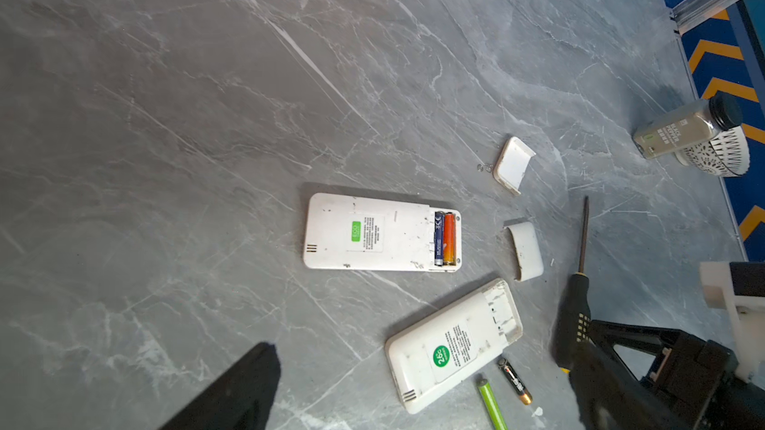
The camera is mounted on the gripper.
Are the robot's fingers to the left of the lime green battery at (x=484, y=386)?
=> yes
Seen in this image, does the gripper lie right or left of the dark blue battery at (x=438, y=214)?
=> left
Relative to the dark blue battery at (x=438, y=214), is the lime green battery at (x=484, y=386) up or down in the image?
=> down
